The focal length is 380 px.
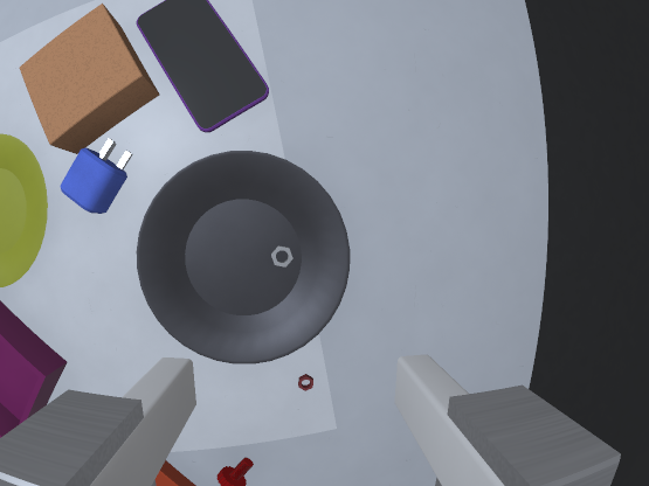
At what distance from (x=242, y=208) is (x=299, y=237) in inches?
2.13

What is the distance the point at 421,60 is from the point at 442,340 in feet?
0.885

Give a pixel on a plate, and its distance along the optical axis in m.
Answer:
[232,262], 0.310 m

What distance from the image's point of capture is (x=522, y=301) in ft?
1.159

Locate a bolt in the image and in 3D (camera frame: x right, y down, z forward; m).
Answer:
(234,476), at (-0.081, 0.225, 0.307)

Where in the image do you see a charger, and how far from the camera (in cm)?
[95, 179], 25.8 cm

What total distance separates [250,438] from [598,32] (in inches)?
77.57

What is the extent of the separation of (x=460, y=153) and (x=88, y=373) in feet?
1.372

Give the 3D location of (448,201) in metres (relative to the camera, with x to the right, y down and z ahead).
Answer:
(0.116, -0.038, 0.337)

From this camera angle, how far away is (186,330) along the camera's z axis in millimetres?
295

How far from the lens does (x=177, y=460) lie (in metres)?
0.317

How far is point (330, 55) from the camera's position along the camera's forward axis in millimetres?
316

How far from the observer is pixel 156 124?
0.299 m

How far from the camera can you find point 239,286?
31.2cm

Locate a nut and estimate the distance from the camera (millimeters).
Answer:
(282, 263), 307 millimeters

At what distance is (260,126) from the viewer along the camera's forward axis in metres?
0.311

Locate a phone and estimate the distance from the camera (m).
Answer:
[201, 58], 0.293 m

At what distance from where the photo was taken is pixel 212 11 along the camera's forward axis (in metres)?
0.291

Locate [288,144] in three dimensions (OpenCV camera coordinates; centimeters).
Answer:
(-3.1, -8.5, 31.6)

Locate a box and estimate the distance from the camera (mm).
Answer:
(87, 81), 242 mm
